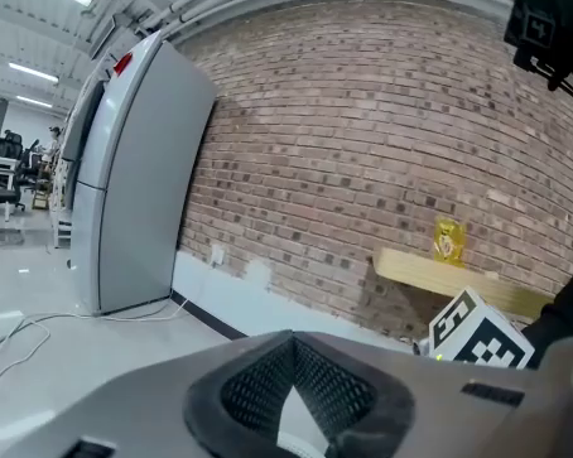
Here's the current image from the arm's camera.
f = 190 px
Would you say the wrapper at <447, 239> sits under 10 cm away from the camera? No.
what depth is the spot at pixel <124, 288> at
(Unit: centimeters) 86.1 cm.
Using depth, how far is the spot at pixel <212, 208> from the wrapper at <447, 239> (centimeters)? 114.4 cm.
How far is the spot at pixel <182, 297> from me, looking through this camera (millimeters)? 1139 mm.
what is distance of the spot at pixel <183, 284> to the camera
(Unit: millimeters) 1158 mm.
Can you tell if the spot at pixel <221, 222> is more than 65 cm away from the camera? Yes.
